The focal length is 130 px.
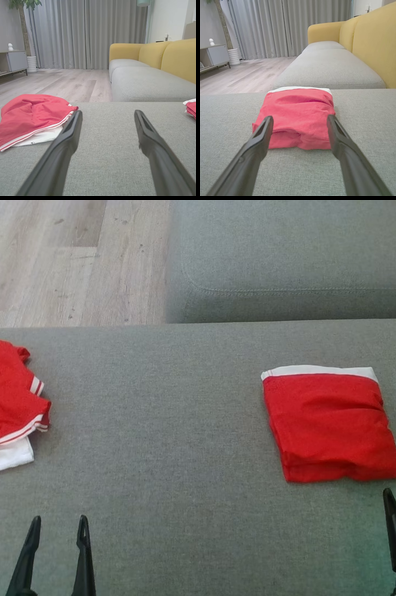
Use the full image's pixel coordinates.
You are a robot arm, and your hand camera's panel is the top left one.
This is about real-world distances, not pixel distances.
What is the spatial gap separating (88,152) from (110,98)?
54.16 inches

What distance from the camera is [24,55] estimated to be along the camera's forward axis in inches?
107.91

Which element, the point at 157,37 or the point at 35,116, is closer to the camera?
the point at 35,116

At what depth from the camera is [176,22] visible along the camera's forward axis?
185.1 cm

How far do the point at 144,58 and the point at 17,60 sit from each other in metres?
2.30

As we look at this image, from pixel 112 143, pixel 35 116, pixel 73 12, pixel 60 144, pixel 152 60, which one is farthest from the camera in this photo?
pixel 73 12

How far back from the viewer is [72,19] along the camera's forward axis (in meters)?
3.47

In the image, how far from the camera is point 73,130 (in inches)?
3.26

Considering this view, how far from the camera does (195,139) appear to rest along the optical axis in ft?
0.87

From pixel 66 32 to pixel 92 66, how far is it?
1076 mm

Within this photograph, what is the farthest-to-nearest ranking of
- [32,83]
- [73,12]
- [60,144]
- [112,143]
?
[73,12]
[32,83]
[112,143]
[60,144]

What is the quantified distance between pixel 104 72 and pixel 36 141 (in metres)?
3.19

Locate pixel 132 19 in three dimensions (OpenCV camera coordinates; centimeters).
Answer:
(88.3, -198.8, 337.6)

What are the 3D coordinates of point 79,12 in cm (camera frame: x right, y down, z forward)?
(-45.2, -213.3, 340.6)

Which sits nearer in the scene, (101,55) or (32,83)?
(32,83)

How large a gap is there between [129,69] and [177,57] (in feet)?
1.58

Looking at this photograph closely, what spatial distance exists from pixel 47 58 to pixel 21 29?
0.88 meters

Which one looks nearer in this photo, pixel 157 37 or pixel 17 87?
pixel 17 87

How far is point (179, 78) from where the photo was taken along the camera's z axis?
3.318ft

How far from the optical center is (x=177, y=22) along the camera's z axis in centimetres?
182.0

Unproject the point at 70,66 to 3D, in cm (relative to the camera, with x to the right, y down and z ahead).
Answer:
(-75.1, -87.0, 383.5)

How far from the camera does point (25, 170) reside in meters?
0.23

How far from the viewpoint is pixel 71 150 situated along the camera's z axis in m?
0.08
